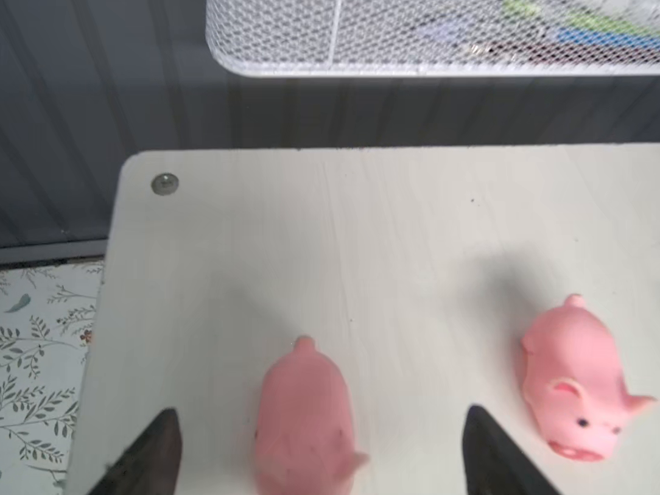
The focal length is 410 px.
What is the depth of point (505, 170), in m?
0.220
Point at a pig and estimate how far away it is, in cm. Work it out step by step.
Pixel: (582, 405)
Edges: (533, 413), (617, 356)
Size in pixels = sqrt((617 - 533)^2 + (413 - 356)^2) = 102 px
Actual size: about 3.5 cm
Depth = focal length * actual size / size in pixels = 410 * 3.5 / 102 = 14.1 cm
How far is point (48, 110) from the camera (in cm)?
39.0
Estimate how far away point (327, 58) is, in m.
0.231
